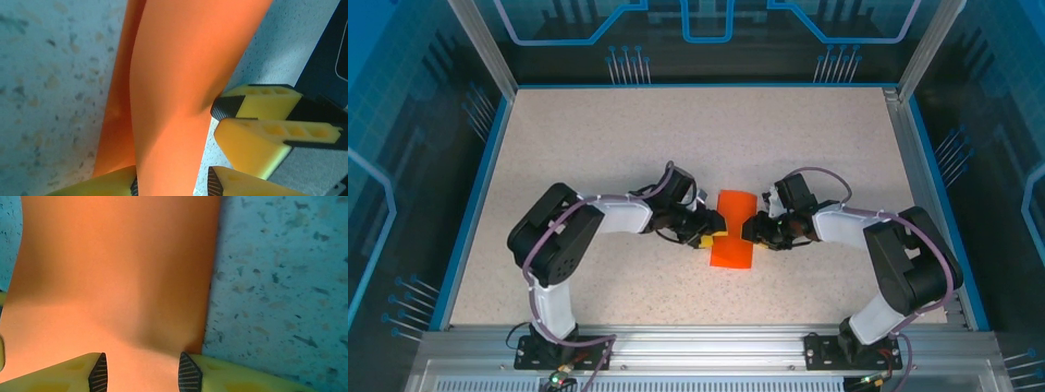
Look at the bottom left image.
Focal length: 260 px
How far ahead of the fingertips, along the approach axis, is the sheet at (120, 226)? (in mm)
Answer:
20mm.
